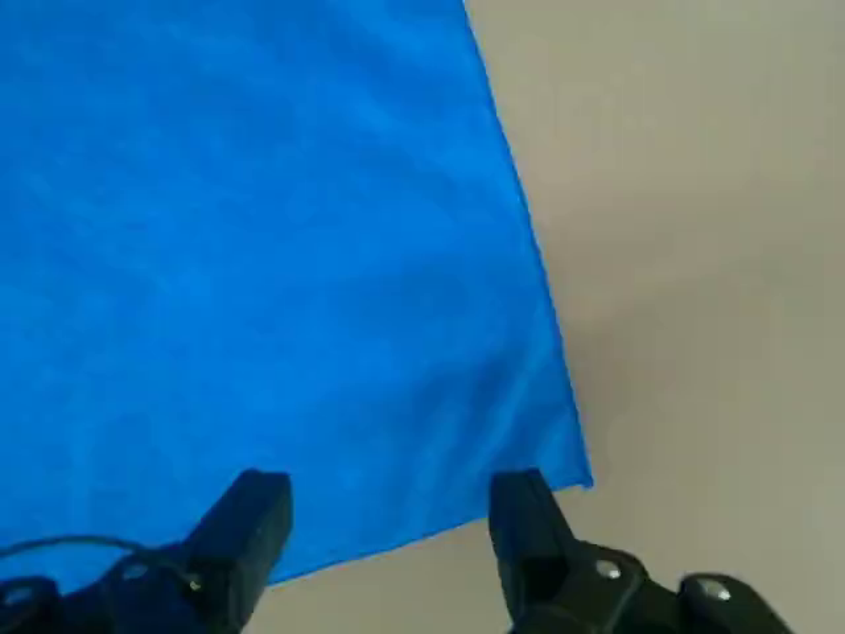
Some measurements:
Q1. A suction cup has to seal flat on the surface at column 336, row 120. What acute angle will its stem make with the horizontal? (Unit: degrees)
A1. 90

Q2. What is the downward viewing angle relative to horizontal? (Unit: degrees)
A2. 77

